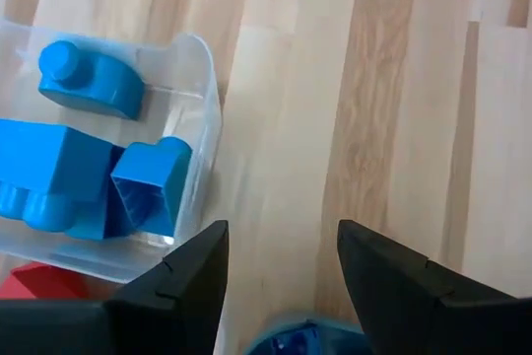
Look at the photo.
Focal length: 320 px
Give the depth of the long blue block at (x=32, y=167) relative to the camera. No need to be exact.
That's 7 in.
How far are the pincers' tips from the small one-stud blue block at (x=89, y=82)? No need to be exact.
7 in away.
In this wrist-cam shot, is the red block at (x=40, y=281) right of the fingers? (yes/no)
No
How far apart sideways are the gripper tips and the long blue block at (x=32, y=167), and in what direction? No need to be exact.
Looks like 5 in left.
